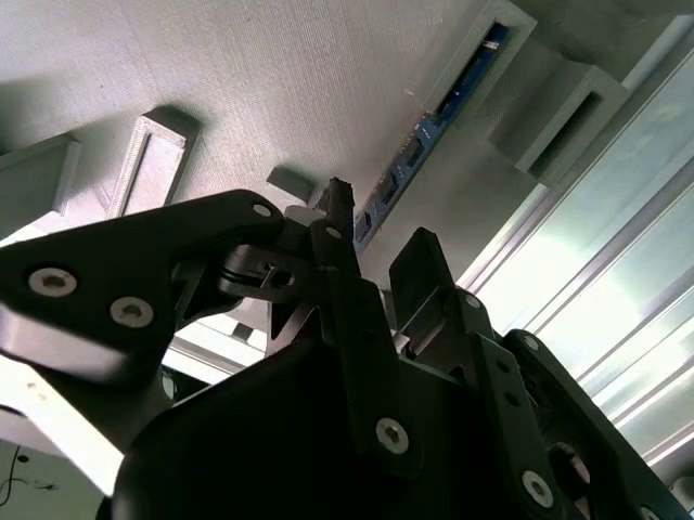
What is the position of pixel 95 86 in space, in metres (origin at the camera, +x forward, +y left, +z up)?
(0.150, 0.088, 0.060)

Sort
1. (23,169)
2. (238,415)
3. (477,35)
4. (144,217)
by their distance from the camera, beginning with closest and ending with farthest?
(238,415) < (144,217) < (477,35) < (23,169)

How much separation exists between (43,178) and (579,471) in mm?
187

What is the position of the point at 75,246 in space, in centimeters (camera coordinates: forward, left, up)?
(7.5, 4.8, 0.2)

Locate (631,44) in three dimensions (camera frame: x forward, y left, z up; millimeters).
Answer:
(139, -94, 69)

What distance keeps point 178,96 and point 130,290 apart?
0.102 meters

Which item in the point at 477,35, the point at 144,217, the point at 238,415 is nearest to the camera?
the point at 238,415

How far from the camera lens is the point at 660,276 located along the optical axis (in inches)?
7.37

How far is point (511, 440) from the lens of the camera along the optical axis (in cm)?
7.5

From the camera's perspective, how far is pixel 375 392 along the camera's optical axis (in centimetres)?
7.3

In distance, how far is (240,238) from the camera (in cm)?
10.1

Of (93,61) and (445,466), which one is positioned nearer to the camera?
(445,466)

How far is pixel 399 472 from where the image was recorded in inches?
2.45

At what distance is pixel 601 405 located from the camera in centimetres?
22.6

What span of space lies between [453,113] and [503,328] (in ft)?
0.383

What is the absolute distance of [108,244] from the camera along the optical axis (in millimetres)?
79

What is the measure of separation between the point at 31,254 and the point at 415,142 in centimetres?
11.0

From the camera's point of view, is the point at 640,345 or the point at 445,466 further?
the point at 640,345

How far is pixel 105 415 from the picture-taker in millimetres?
63

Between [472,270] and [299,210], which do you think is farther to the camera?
[472,270]

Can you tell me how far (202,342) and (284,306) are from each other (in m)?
0.123

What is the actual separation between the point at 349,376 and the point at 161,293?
1.42 inches

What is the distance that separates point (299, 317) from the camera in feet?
0.346
